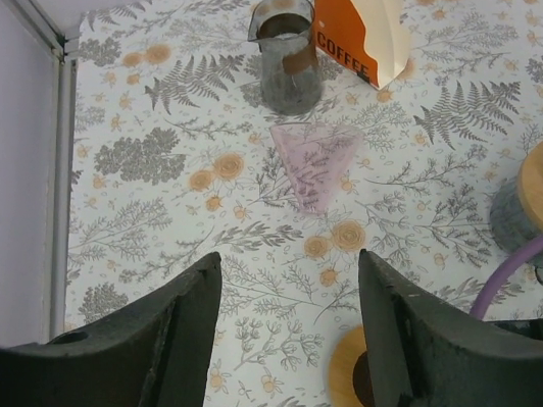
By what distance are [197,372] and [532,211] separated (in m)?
0.353

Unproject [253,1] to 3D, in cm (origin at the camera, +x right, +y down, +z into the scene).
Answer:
(-2.8, -32.6, 65.0)

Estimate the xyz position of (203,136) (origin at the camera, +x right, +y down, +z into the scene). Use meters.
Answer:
(-0.093, -0.092, 0.557)

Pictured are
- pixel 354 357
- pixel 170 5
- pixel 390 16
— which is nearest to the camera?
pixel 354 357

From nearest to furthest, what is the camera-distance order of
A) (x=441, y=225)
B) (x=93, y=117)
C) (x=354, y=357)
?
(x=354, y=357)
(x=441, y=225)
(x=93, y=117)

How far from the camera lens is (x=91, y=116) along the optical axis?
0.597 metres

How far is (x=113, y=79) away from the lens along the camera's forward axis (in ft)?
2.039

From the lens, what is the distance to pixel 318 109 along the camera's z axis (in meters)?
0.550

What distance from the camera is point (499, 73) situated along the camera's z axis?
1.756ft

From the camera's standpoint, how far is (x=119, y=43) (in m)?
0.650

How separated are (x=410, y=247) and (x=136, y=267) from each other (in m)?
0.330

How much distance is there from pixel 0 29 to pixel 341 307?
60.9 centimetres

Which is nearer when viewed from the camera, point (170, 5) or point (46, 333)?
point (46, 333)

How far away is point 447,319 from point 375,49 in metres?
0.499

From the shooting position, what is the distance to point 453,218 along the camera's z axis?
464 mm

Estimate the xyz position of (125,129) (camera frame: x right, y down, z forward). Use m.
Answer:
(-0.207, -0.106, 0.581)

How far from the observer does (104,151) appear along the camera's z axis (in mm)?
569

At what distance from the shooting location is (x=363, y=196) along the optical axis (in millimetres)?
491

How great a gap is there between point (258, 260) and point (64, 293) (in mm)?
242

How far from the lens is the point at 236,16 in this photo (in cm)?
64.1

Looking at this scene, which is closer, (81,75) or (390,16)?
(390,16)

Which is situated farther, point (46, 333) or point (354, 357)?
point (46, 333)

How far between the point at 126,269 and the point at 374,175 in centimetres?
32.7
